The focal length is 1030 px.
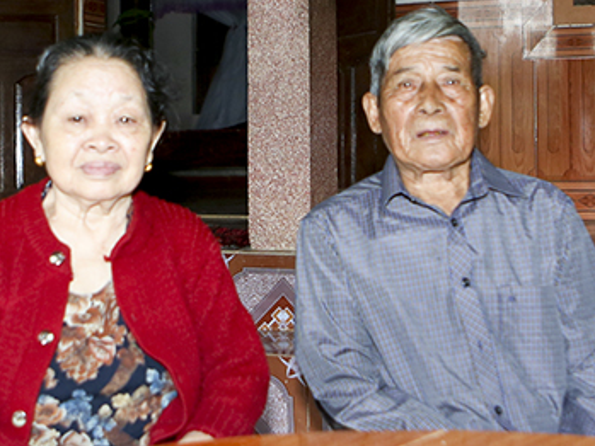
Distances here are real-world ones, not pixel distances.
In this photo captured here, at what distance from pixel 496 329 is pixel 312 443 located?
0.63m

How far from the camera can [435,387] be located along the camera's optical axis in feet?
5.82

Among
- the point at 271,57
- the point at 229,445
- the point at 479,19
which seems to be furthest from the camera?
the point at 479,19

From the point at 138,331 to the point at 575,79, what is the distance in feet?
13.5

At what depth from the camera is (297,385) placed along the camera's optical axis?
2979mm

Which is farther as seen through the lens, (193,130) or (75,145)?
(193,130)

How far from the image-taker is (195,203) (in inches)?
285

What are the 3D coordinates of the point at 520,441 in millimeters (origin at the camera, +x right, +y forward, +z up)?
(267, 1242, -262)

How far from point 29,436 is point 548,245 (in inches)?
36.5

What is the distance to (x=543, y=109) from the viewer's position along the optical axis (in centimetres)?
542

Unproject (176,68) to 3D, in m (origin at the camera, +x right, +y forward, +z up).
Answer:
(-1.11, 9.39, 1.41)

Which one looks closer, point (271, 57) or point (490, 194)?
point (490, 194)

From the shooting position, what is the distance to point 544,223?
1809mm

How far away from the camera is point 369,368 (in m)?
1.77

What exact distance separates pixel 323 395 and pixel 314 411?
0.11 meters

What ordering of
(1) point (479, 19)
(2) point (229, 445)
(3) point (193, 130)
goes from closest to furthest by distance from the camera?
(2) point (229, 445) → (1) point (479, 19) → (3) point (193, 130)

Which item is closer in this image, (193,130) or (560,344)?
(560,344)

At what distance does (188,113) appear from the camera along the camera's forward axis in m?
9.35

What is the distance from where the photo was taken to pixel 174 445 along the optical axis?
4.11 feet

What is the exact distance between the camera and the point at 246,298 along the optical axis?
351 cm

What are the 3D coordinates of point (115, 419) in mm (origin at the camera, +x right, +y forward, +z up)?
(-301, 1710, -324)

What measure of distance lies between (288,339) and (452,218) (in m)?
1.55

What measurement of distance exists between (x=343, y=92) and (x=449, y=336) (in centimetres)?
299
